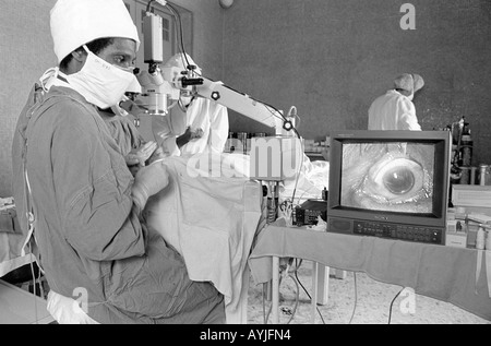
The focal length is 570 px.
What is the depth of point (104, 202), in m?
1.569
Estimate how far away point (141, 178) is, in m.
1.762
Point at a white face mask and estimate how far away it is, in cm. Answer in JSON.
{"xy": [102, 81], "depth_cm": 176.5}
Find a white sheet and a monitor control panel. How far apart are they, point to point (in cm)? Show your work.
White sheet: pixel (211, 224), depth ≈ 187.5 cm
Monitor control panel: pixel (387, 230), depth ≈ 171.8 cm
Difference across the image ≈ 54.4 cm
Depth difference = 187.5 − 171.8 = 15.7 cm
Total distance = √(difference across the image² + depth difference²) = √(54.4² + 15.7²) = 56.6 cm
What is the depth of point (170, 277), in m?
1.784
